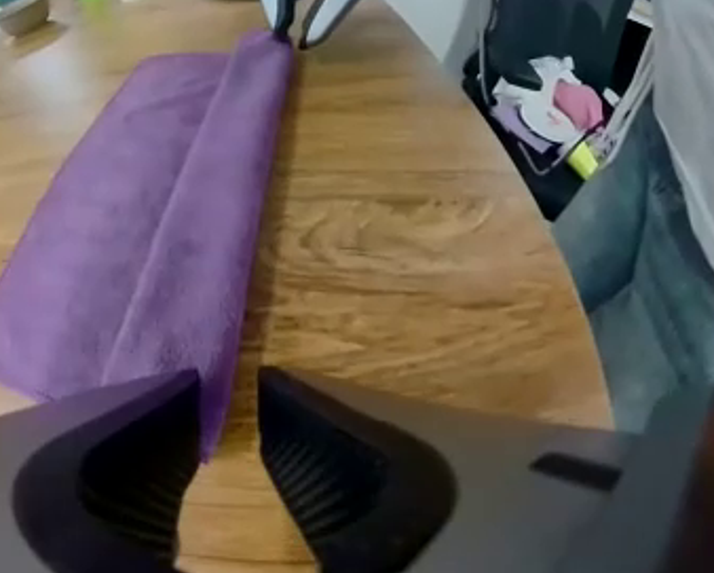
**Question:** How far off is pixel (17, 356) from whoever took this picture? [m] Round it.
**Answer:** About 0.10 metres.

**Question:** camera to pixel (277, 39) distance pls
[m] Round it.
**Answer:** Maybe 0.21 metres.

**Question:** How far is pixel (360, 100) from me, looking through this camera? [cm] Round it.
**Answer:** About 22 centimetres.

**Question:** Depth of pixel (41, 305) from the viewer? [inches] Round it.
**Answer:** The camera is 4 inches from pixel (41, 305).

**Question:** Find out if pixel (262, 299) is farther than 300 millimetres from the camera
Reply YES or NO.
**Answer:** NO

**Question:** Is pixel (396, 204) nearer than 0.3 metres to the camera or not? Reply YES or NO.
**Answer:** YES

